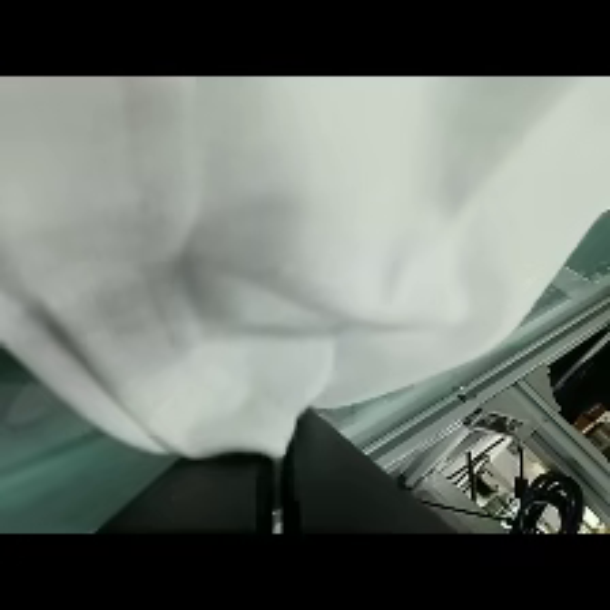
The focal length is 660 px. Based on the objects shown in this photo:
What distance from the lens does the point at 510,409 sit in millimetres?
381

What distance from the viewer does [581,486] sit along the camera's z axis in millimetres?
374
